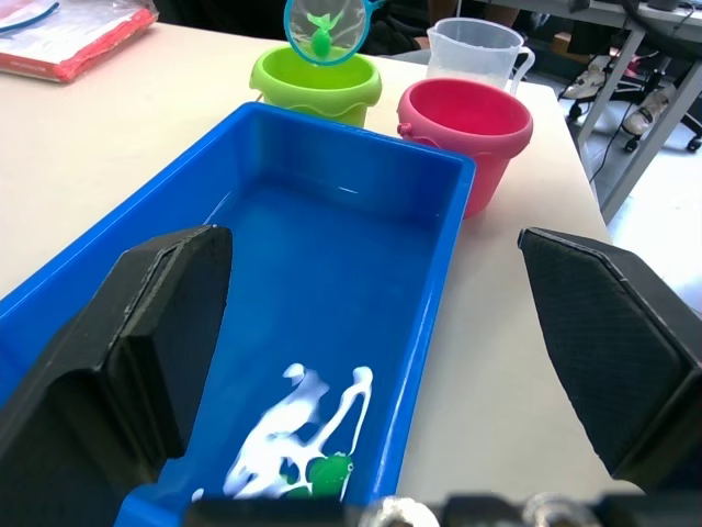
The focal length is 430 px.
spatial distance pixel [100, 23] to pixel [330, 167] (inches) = 18
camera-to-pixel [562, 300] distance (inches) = 3
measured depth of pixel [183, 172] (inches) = 11
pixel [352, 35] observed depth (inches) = 14
